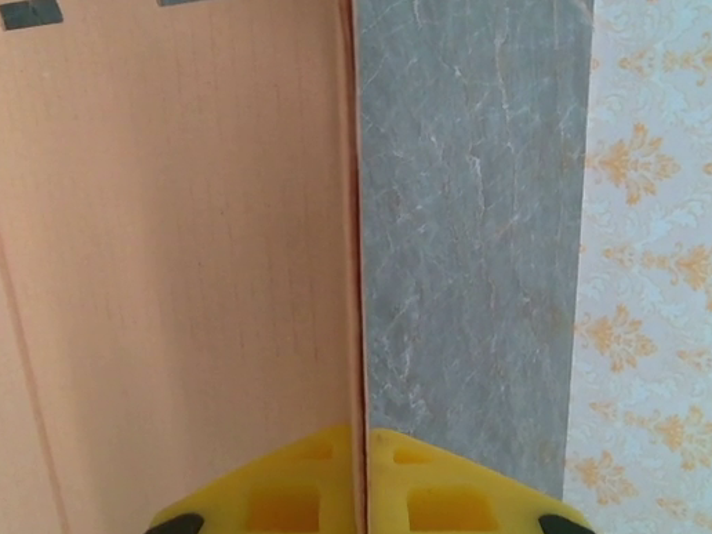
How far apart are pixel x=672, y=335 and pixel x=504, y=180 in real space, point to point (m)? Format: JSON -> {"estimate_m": 0.204}
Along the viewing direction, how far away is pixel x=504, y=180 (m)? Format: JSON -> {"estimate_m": 0.329}
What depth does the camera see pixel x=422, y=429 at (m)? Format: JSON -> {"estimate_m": 0.317}
